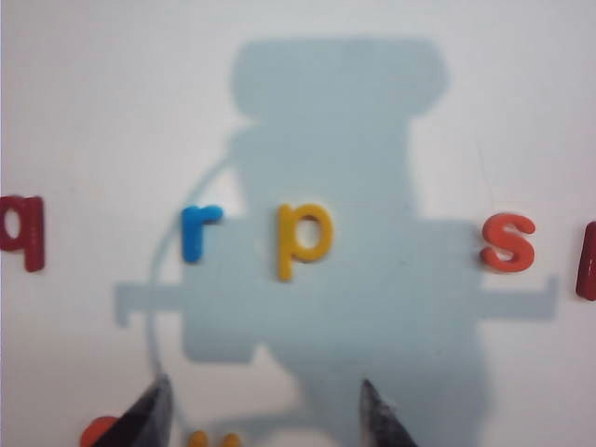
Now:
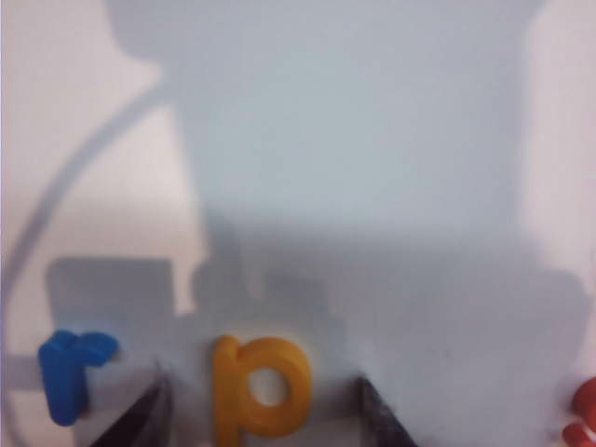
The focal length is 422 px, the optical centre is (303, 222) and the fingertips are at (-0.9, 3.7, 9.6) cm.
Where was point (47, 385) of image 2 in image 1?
[184, 232]
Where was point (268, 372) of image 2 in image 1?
[309, 224]
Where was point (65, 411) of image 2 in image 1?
[192, 250]
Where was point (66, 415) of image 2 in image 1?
[192, 253]
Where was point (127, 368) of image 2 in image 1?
[226, 228]
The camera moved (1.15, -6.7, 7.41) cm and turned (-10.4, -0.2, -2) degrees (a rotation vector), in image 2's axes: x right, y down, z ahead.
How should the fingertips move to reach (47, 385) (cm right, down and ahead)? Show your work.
Same point in image 1: (184, 232)
Lens distortion: small
Without the rotation = (184, 232) rotated by (10.4, 0.2, 2) degrees = (185, 151)
Parallax in y = 151 - 385 = -234 px
Pixels from centre = 151 - 222 = -71 px
Depth = (focal length * move down - pixels from centre * move ahead) / parallax = (422 * (-6.7) - (-71) * 7.41) / (-234) = (-2827.4 - (-526.11)) / (-234) = -2301.29 / (-234) = 9.8 cm
Right of the camera = (x - centre x) * depth / focal length = (47 - 303) * 9.8 / 422 = -5.9 cm
Down from the camera = (y - centre y) * depth / focal length = (385 - 222) * 9.8 / 422 = 3.8 cm
Offset = (right, down, depth) - fingertips = (-5.9, 3.8, 9.8) - (-0.9, 3.7, 9.6) = (-5.0, 0.1, 0.2) cm
Would the fingertips close on that exact spot? no
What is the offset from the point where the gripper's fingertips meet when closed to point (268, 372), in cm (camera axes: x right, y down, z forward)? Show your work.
Same point in image 1: (309, 224)
Lens distortion: small
Without the rotation = (309, 224) rotated by (10.4, 0.2, 2) degrees = (312, 147)
Parallax in y = 147 - 372 = -225 px
Pixels from centre = 147 - 222 = -75 px
Depth = (focal length * move down - pixels from centre * move ahead) / parallax = (422 * (-6.7) - (-75) * 7.41) / (-225) = (-2827.4 - (-555.75)) / (-225) = -2271.65 / (-225) = 10.1 cm
Right of the camera = (x - centre x) * depth / focal length = (268 - 303) * 10.1 / 422 = -0.8 cm
Down from the camera = (y - centre y) * depth / focal length = (372 - 222) * 10.1 / 422 = 3.6 cm
Offset = (right, down, depth) - fingertips = (-0.8, 3.6, 10.1) - (-0.9, 3.7, 9.6) = (0.1, -0.1, 0.5) cm
Would the fingertips close on that exact spot? maybe
